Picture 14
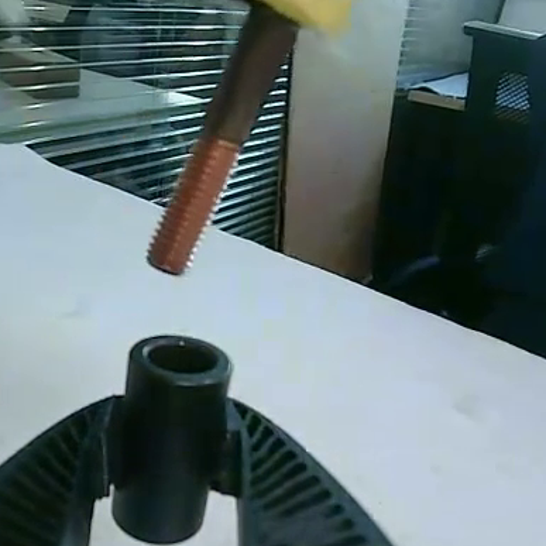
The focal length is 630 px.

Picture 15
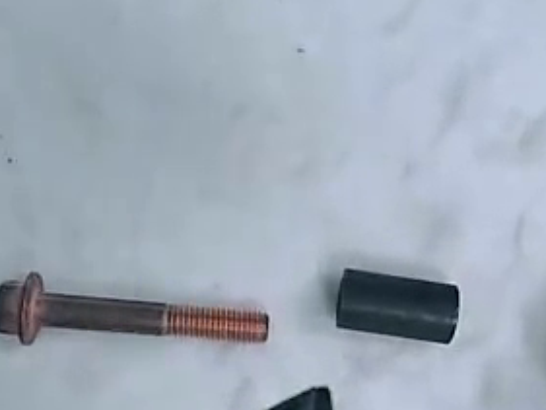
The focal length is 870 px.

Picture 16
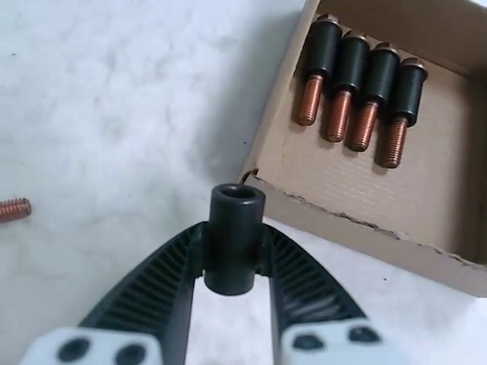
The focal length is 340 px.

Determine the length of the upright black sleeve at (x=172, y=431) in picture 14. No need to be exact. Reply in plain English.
close to 4 cm

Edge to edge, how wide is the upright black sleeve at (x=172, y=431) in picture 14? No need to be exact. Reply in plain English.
About 2 cm.

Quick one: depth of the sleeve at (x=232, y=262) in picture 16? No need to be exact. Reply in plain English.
The sleeve at (x=232, y=262) in picture 16 sits about 12 cm away.

